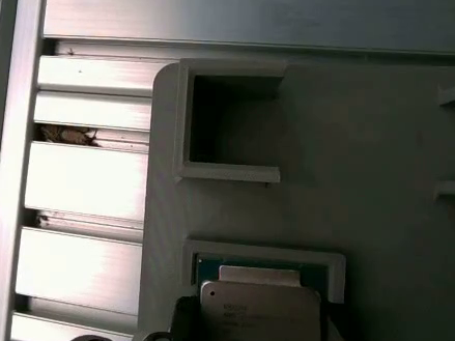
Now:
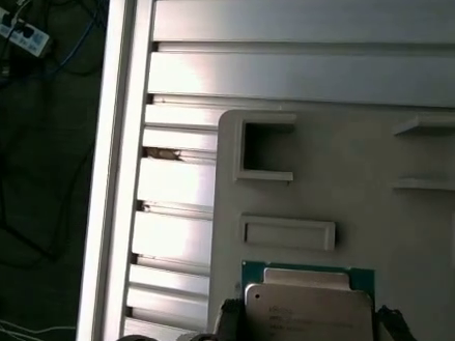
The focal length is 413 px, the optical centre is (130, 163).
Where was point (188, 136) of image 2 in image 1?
[107, 106]
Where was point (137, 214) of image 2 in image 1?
[24, 231]
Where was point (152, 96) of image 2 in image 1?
[54, 44]
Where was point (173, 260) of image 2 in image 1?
[81, 307]
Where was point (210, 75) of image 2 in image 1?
[144, 8]
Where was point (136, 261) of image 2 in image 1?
[25, 306]
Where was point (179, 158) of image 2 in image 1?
[94, 142]
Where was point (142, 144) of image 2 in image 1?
[34, 119]
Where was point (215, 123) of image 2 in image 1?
[149, 86]
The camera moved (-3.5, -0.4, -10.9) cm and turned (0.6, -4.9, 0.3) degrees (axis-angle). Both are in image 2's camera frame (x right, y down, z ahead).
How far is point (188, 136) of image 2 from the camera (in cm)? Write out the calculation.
In image 1: (107, 106)
Lens distortion: small
Corrected for the turn = (107, 106) rotated by (-0.6, 4.9, -0.3) degrees = (142, 110)
Disparity in x = 142 - 188 = -46 px
Pixels from centre = 142 - 130 = 12 px
Depth = (focal length · move right - pixels from centre · move ahead) / disparity = (413 · (-3.5) - 12 · (-10.9)) / (-46) = (-1445.5 - (-130.8)) / (-46) = -1314.7 / (-46) = 28.6 cm
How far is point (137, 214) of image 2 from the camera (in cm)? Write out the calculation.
In image 1: (24, 231)
Lens distortion: small
Corrected for the turn = (24, 231) rotated by (-0.6, 4.9, -0.3) degrees = (61, 235)
Disparity in x = 61 - 137 = -76 px
Pixels from centre = 61 - 130 = -69 px
Depth = (focal length · move right - pixels from centre · move ahead) / disparity = (413 · (-3.5) - (-69) · (-10.9)) / (-76) = (-1445.5 - 752.1) / (-76) = -2197.6 / (-76) = 28.9 cm
